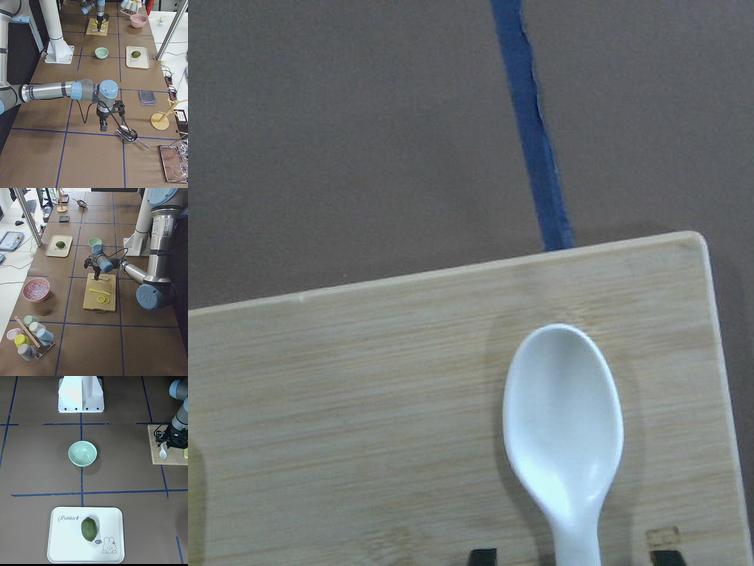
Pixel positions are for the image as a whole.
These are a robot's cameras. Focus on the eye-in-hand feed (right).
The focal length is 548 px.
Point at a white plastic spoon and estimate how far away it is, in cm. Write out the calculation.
Pixel: (563, 418)
Edges: (505, 445), (623, 445)
Apparent size = 623 - 505 = 118 px
Actual size ≈ 3.3 cm
Depth = focal length · actual size / apparent size = 548 · 3.3 / 118 = 15.3 cm
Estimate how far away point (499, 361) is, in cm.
16.1
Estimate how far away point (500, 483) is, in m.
0.162
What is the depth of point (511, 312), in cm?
16.1
